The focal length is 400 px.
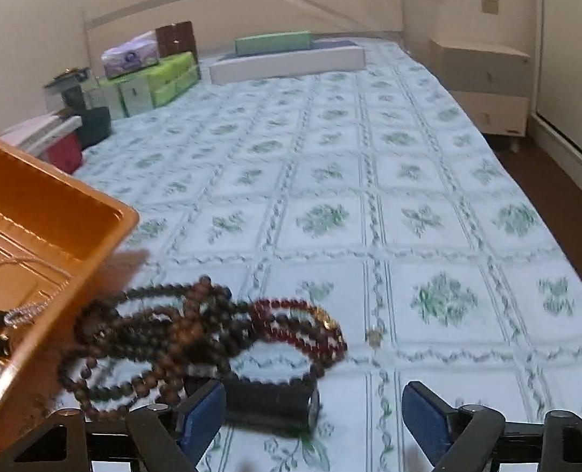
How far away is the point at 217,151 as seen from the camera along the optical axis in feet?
1.745

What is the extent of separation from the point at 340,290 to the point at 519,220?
0.601ft

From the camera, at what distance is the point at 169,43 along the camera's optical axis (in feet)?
3.206

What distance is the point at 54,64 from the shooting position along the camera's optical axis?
5.156ft

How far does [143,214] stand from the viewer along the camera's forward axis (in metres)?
0.412

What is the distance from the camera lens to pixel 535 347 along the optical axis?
0.665 feet

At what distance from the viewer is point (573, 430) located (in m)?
0.064

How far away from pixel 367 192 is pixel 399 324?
17.4cm

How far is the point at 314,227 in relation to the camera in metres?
0.340

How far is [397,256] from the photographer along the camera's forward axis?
11.52 inches

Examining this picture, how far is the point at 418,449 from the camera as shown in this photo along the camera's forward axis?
16.3 centimetres

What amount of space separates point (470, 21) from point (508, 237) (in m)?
1.830

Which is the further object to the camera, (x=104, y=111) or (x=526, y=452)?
(x=104, y=111)

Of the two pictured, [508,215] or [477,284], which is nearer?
[477,284]

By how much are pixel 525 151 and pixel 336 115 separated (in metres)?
1.465

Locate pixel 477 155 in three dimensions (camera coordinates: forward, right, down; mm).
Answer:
(438, 220, -103)

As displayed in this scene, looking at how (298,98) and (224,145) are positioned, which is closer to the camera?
(224,145)

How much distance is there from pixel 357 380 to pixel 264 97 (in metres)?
0.647

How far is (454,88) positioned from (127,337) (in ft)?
5.503

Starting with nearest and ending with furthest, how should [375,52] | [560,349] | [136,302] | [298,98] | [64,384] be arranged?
[560,349] < [64,384] < [136,302] < [298,98] < [375,52]

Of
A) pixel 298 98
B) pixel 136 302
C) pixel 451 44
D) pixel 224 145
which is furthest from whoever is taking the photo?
pixel 451 44

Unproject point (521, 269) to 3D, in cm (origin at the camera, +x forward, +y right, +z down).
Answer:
(26.3, 17.1, 2.0)

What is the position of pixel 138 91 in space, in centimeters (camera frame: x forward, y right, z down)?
(80.5, -33.7, -32.8)
